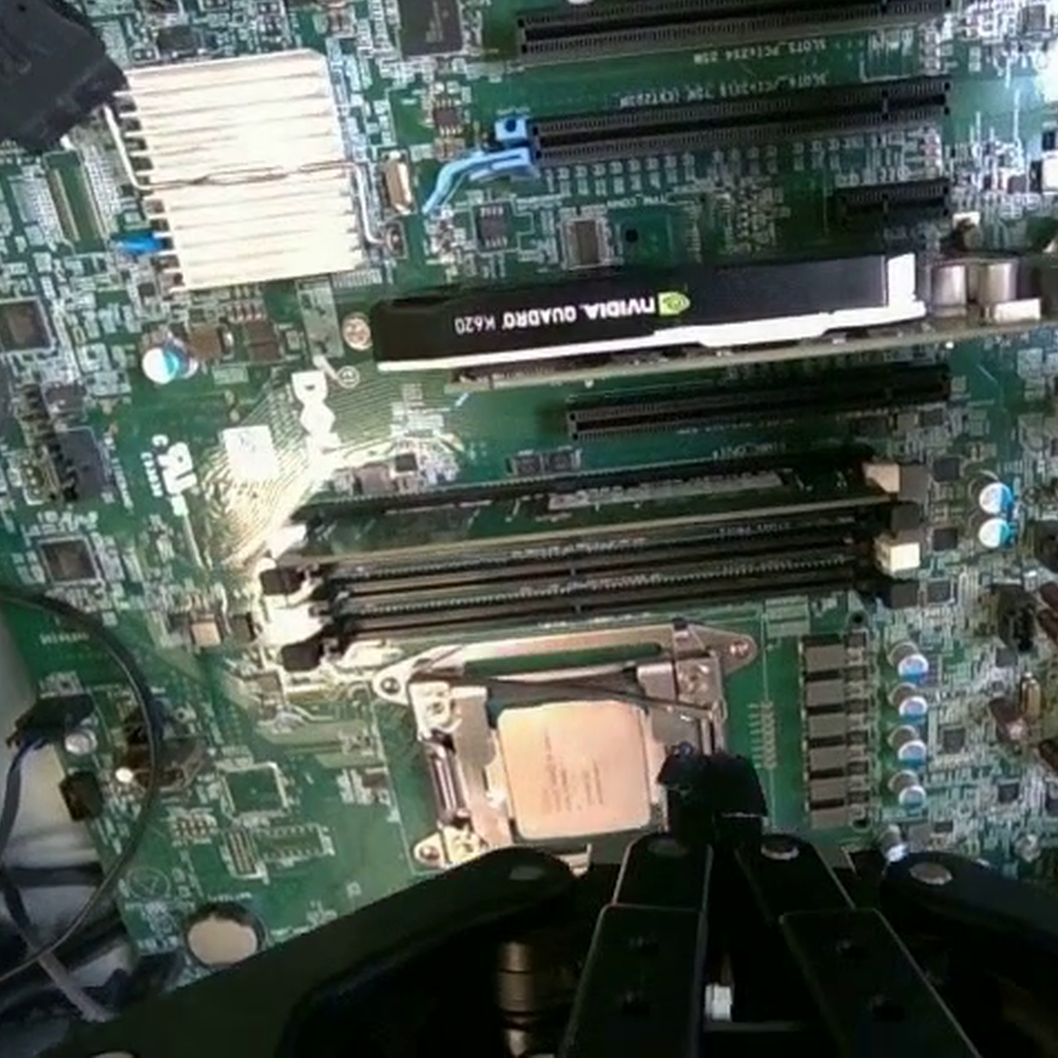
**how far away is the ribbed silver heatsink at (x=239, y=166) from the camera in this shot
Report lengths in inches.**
7.2 in, roughly.

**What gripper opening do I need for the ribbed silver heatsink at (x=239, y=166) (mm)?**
Probably around 48 mm.

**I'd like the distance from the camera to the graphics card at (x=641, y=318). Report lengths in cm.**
It's 13.7 cm away.

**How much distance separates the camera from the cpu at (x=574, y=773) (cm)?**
23.8 cm from the camera.

